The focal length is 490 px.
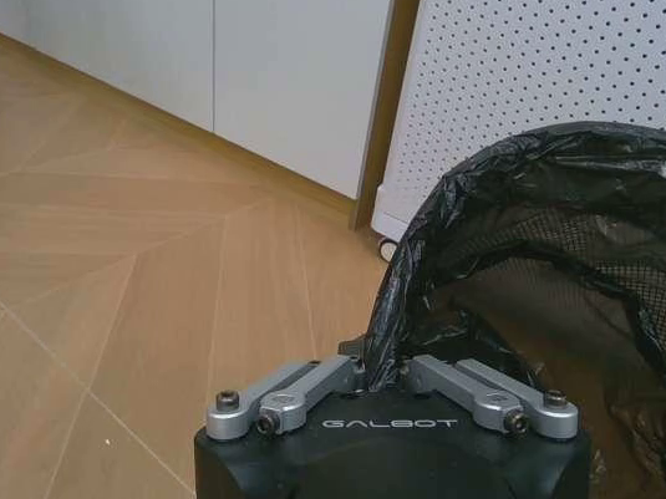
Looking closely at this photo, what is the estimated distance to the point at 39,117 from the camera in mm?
1215

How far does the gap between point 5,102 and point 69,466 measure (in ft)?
3.675

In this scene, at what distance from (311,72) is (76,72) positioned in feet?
3.092

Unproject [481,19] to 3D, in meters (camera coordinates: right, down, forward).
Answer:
(0.194, -0.302, 0.627)

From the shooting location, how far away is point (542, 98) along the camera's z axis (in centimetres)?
61.8

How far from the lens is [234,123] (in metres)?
1.043

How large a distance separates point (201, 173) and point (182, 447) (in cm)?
66.0

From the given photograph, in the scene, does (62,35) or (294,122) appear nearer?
(294,122)

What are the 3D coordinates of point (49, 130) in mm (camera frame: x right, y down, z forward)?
(-672, -284, 1169)

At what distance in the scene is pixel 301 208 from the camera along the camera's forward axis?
1.004 m

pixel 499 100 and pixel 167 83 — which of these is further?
pixel 167 83

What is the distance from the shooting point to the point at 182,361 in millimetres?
648

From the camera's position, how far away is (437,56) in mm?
685

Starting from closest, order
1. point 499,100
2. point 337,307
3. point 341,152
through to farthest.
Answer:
1. point 499,100
2. point 337,307
3. point 341,152

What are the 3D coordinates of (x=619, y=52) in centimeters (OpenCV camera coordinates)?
(33.1, -22.7, 54.6)

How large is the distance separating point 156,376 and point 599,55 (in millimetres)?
665

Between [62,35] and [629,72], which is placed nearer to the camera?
[629,72]

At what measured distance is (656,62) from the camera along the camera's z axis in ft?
1.732

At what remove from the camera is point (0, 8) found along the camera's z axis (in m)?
1.490

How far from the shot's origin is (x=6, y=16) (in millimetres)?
1490

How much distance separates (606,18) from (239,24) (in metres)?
0.641

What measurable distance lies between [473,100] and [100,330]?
60.5cm

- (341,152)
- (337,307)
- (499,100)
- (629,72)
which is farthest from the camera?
(341,152)
